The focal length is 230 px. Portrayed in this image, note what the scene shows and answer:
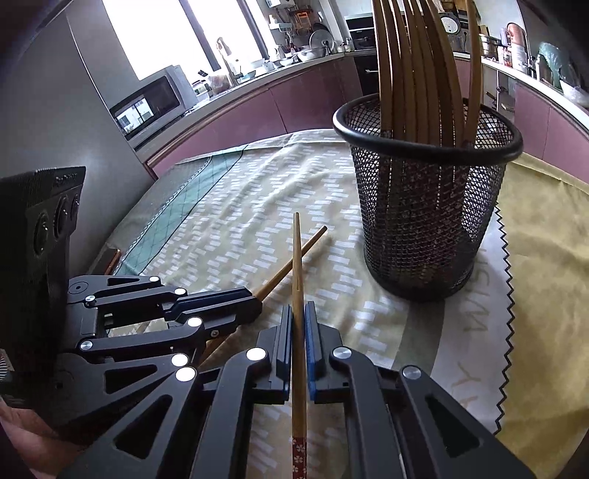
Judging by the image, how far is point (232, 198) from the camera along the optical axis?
25.8 centimetres

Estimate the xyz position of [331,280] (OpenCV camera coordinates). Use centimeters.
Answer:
(2.4, 1.7, 15.0)

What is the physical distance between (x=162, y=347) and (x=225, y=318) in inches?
1.67

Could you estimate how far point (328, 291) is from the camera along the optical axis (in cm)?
14.5

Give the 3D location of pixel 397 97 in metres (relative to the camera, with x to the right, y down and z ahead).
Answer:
(0.056, -0.088, 0.094)

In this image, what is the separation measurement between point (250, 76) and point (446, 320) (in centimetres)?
188.9

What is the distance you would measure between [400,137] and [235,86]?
1.63 meters

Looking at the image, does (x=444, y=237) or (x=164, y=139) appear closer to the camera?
(x=444, y=237)

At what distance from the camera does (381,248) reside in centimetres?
11.4

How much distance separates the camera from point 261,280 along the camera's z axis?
169 millimetres

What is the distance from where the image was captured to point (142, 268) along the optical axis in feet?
0.77

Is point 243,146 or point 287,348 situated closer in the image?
point 287,348

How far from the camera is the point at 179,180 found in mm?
381

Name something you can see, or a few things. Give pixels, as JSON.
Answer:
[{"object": "mesh holder", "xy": [427, 206]}]

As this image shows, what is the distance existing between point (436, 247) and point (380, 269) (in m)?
0.04

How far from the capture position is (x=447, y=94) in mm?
78

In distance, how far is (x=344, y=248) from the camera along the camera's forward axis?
163 mm

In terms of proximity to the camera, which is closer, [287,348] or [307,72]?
[287,348]
